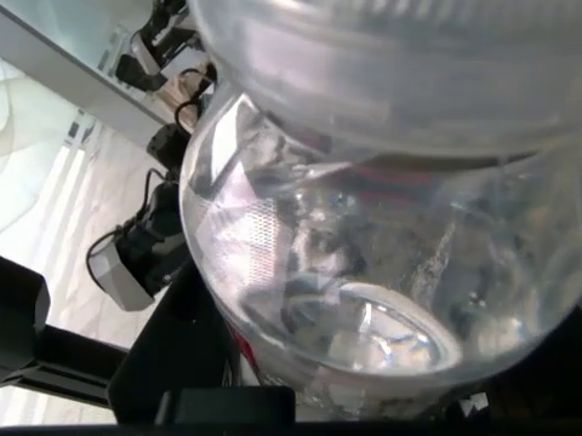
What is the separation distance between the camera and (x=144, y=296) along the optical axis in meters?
0.696

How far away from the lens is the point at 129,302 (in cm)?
69.4

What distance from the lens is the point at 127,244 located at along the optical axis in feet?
2.155

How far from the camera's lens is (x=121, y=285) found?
0.684 m

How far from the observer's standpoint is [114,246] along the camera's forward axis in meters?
0.668

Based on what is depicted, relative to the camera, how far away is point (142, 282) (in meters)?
0.685
